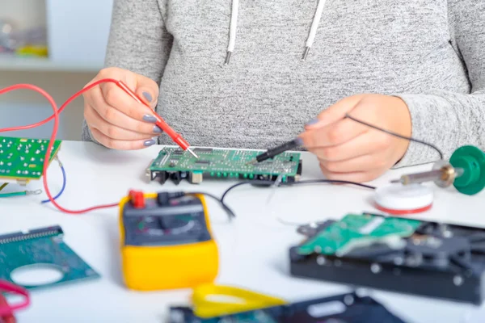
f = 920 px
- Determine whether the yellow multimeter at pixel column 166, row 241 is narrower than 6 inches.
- yes
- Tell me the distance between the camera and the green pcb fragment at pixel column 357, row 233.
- ~33.0 inches
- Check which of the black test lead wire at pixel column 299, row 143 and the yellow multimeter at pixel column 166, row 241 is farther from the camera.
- the black test lead wire
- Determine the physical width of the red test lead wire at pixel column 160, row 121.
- ~0.4 inches
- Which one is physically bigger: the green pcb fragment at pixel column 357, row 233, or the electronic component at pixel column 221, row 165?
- the electronic component
